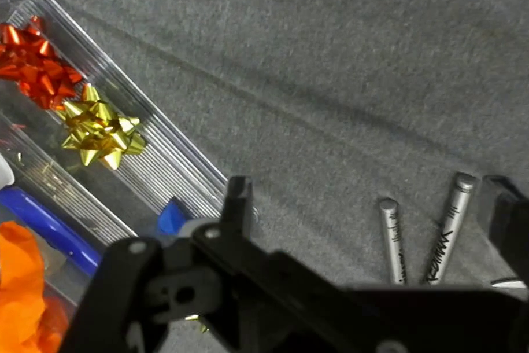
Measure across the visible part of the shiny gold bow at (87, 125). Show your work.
Actual size ≈ 6.5 cm
Endpoints: (61, 107), (129, 155)
Size in pixels = √((129 − 61)² + (155 − 107)²) = 83 px
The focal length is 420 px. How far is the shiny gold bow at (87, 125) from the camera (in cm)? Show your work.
Distance from the camera = focal length × actual size / size in pixels = 420 × 6.5 / 83 = 32.9 cm
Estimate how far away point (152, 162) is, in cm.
36.9
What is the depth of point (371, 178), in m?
0.34
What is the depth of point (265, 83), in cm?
31.9
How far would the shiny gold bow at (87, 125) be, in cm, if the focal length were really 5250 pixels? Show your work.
Distance from the camera = focal length × actual size / size in pixels = 5250 × 6.5 / 83 = 411.1 cm
